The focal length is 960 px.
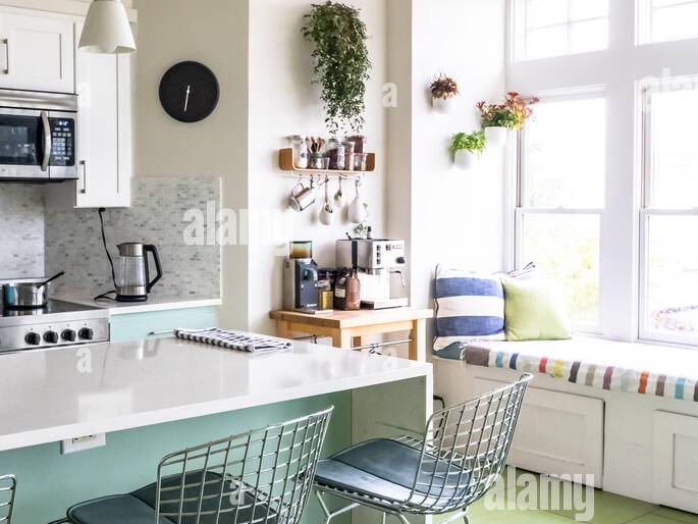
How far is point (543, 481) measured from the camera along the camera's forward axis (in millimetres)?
4961

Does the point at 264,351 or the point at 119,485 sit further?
the point at 264,351

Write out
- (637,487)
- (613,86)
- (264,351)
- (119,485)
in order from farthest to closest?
1. (613,86)
2. (637,487)
3. (264,351)
4. (119,485)

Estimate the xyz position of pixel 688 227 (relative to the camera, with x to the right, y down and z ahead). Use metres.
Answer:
(1.76, -0.18, 5.28)

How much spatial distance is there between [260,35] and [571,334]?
2.38 meters

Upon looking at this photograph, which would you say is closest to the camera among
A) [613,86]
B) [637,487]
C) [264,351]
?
[264,351]

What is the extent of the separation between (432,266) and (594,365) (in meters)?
1.13

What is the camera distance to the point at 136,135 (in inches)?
185

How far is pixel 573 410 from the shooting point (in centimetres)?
485

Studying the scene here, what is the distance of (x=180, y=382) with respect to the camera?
2.48m

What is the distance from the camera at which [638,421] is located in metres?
4.64

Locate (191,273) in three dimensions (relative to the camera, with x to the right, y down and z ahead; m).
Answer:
(-0.78, 0.06, 4.71)

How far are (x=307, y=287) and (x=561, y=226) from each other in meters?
1.76

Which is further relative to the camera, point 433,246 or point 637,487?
point 433,246

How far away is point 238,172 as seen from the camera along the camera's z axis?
4671 mm

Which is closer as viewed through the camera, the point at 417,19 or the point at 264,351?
the point at 264,351

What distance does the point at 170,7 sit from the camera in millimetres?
4683

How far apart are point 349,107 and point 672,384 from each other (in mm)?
2040

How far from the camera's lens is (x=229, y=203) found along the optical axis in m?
4.68

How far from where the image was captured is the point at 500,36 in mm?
5882

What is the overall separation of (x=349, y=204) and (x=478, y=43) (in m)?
1.32

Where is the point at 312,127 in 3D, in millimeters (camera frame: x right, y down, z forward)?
(-194, -693, 4987)

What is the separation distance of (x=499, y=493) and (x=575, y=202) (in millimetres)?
1807
